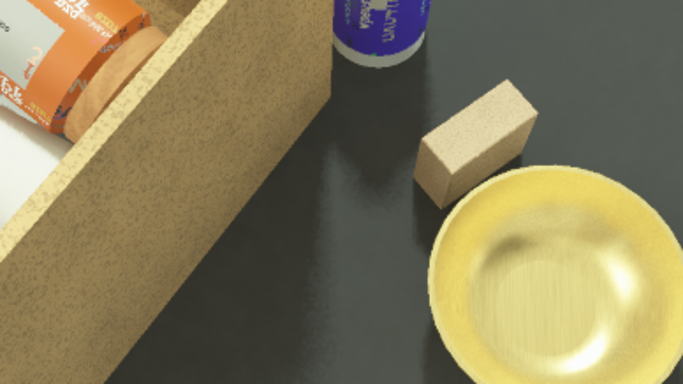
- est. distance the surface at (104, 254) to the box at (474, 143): 23cm
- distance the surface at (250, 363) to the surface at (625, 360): 22cm
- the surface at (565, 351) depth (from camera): 63cm
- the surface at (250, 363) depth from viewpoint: 62cm
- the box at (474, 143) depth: 62cm
